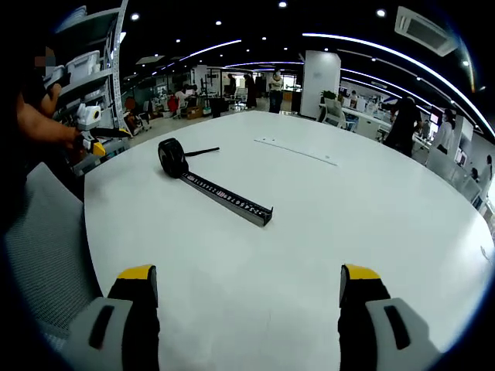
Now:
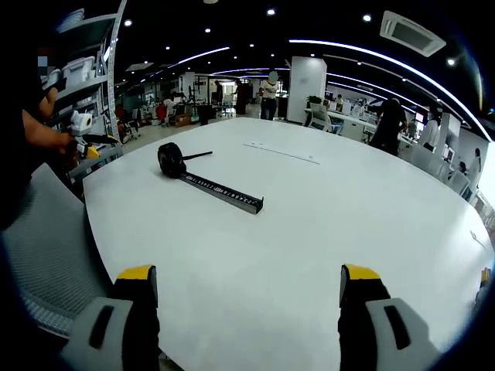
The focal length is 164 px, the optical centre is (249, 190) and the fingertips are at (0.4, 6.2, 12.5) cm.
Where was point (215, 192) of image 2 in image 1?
[217, 197]
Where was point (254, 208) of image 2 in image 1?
[259, 213]
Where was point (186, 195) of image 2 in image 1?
[187, 196]
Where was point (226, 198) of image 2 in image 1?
[228, 204]
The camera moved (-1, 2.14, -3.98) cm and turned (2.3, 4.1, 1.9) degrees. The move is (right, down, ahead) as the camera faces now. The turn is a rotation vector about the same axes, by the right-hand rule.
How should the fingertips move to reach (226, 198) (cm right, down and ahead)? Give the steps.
In image 1: (228, 204)
Lens distortion: small
Corrected for the turn = (228, 204) rotated by (-2.3, -4.1, -1.9) degrees = (216, 212)
Shift in y = 212 − 198 = 14 px
Pixels from centre = 212 − 190 = 22 px
Depth = (focal length × move down − pixels from centre × move ahead) ÷ shift = (164 × 2.14 − 22 × (-3.98)) ÷ 14 = (350.96 − (-87.56)) ÷ 14 = 438.52 ÷ 14 = 31.3 cm
Right of the camera ≈ -4.6 cm
Down from the camera ≈ 1.5 cm
Offset = (right, down, depth) − fingertips = (-4.6, 1.5, 31.3) − (0.4, 6.2, 12.5) = (-5.0, -4.7, 18.8) cm
Would the fingertips close on that exact spot? no
